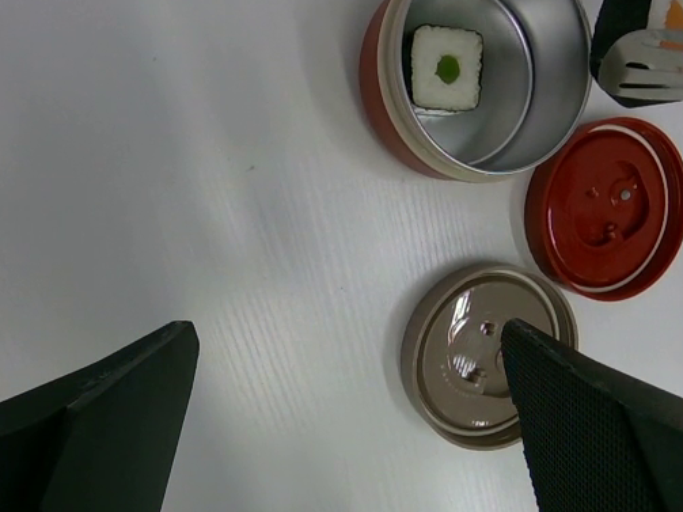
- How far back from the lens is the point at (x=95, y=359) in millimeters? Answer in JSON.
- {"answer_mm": 264}
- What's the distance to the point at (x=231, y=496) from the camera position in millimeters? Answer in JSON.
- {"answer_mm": 293}
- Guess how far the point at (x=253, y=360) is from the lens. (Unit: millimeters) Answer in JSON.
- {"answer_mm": 288}
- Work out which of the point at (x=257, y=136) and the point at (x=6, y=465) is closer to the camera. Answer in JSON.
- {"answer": "point at (x=6, y=465)"}
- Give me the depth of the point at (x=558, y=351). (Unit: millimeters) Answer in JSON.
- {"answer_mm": 115}
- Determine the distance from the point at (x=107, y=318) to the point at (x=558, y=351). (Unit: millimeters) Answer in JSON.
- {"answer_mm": 221}
